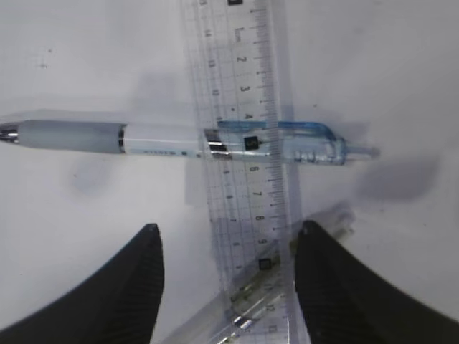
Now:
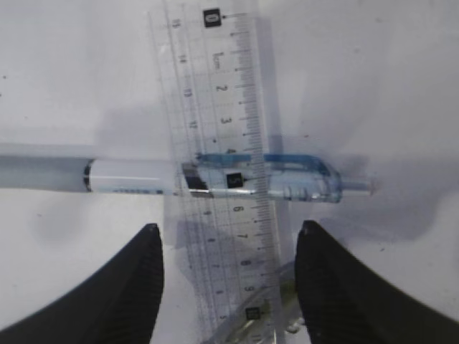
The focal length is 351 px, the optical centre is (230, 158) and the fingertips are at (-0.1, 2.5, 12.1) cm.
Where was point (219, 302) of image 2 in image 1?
[235, 253]
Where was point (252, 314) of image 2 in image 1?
[264, 265]
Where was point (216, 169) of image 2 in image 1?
[235, 133]
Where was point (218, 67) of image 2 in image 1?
[238, 41]
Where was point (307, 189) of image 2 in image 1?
[315, 152]
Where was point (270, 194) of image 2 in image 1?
[283, 156]
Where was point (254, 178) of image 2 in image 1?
[269, 141]
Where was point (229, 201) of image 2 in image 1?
[246, 161]
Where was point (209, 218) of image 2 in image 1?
[228, 177]
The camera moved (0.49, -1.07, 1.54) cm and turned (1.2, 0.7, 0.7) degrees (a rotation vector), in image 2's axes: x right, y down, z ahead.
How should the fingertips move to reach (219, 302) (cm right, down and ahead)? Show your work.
Match in image 1: (235, 253)
Lens distortion: small
With the camera's turn undone = (235, 253) rotated by (-1.2, -0.7, -0.7) degrees = (232, 261)
Shift in y = 261 - 302 = -41 px
Pixels from centre = 261 - 158 = 103 px
Depth = (focal length * move down - pixels from centre * move ahead) / shift = (351 * (-1.07) - 103 * 1.54) / (-41) = (-375.57 - 158.62) / (-41) = -534.19 / (-41) = 13.0 cm
Right of the camera = (x - centre x) * depth / focal length = (219 - 230) * 13.0 / 351 = -0.4 cm
Down from the camera = (y - centre y) * depth / focal length = (302 - 158) * 13.0 / 351 = 5.3 cm
From the fingertips = (right, down, depth) - fingertips = (-0.4, 5.3, 13.0) - (-0.1, 2.5, 12.1) = (-0.3, 2.8, 0.9) cm
Is that point where the fingertips would close? no
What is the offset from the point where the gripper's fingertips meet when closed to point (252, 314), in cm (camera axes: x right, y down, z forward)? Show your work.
Match in image 1: (264, 265)
Lens distortion: small
With the camera's turn undone = (264, 265) rotated by (-1.2, -0.7, -0.7) degrees = (261, 273)
Shift in y = 273 - 314 = -41 px
Pixels from centre = 273 - 158 = 115 px
Depth = (focal length * move down - pixels from centre * move ahead) / shift = (351 * (-1.07) - 115 * 1.54) / (-41) = (-375.57 - 177.1) / (-41) = -552.67 / (-41) = 13.5 cm
Right of the camera = (x - centre x) * depth / focal length = (252 - 230) * 13.5 / 351 = 0.8 cm
Down from the camera = (y - centre y) * depth / focal length = (314 - 158) * 13.5 / 351 = 6.0 cm
From the fingertips = (right, down, depth) - fingertips = (0.8, 6.0, 13.5) - (-0.1, 2.5, 12.1) = (0.9, 3.5, 1.4) cm
Is that point where the fingertips would close? no
